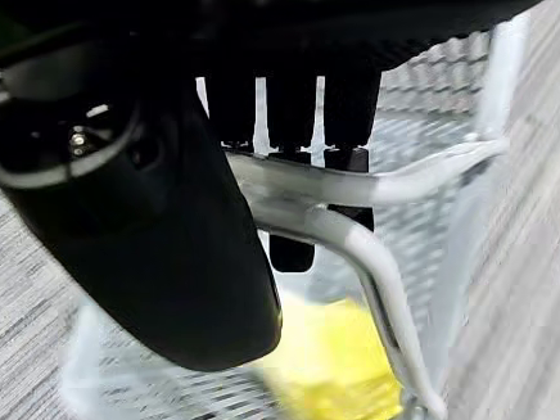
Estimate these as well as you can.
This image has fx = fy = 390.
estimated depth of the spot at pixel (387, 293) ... 14 cm
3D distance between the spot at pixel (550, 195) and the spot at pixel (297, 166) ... 86 cm
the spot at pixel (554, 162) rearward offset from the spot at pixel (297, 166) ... 73 cm
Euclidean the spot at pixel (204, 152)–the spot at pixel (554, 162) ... 97 cm
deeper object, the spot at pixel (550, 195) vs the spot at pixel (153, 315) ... The spot at pixel (550, 195)
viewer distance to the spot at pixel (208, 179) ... 6 cm
